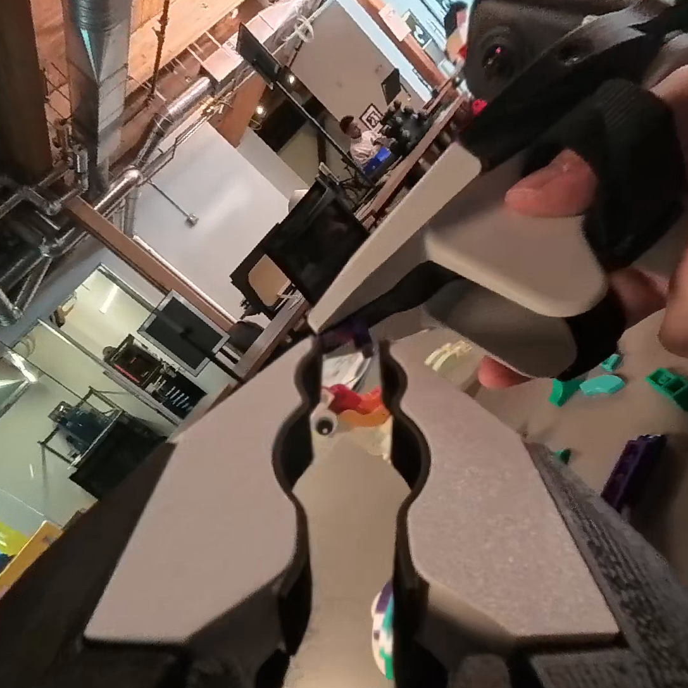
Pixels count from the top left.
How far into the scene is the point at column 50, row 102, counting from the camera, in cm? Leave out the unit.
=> 458.3
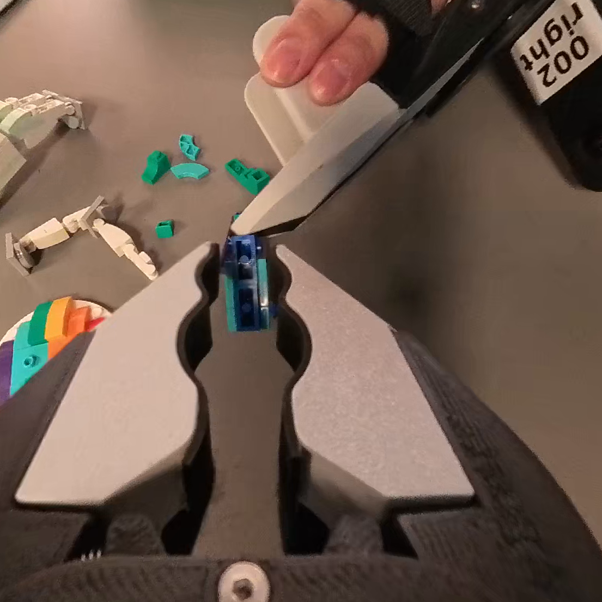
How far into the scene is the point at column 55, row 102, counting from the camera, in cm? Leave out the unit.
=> 23.9
